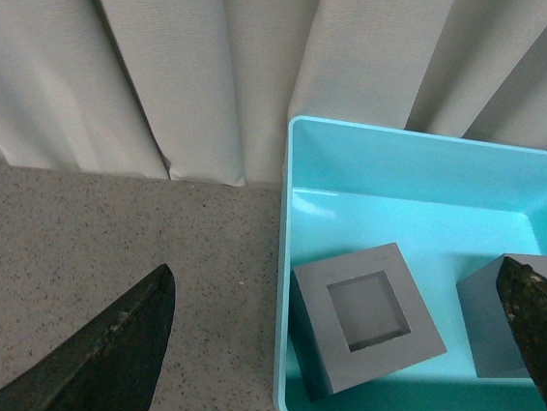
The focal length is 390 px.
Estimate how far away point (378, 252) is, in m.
0.304
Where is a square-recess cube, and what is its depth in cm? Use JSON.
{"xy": [362, 325], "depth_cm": 27.7}
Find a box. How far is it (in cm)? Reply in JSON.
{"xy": [461, 203], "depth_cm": 44.6}
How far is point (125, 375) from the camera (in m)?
0.076
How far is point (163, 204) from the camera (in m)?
0.388
